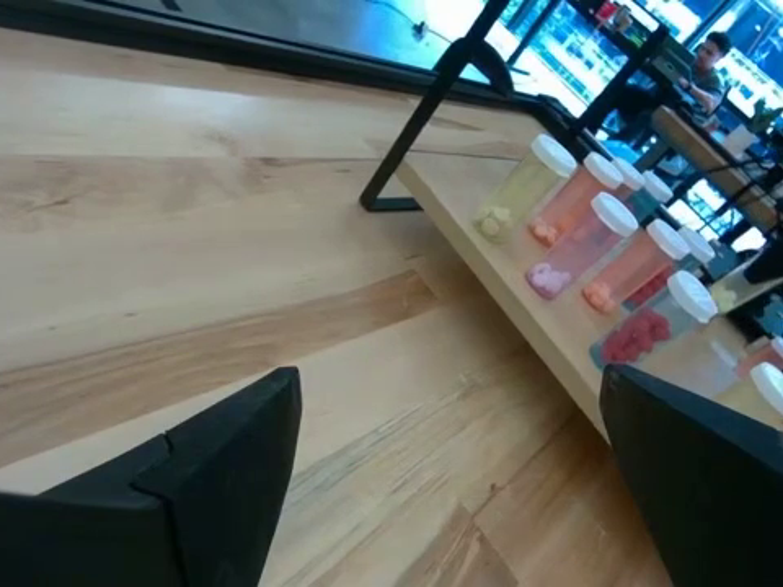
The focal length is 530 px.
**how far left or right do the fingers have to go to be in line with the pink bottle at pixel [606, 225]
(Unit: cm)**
right 9.3 cm

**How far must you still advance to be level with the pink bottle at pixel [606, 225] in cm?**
16.9 cm

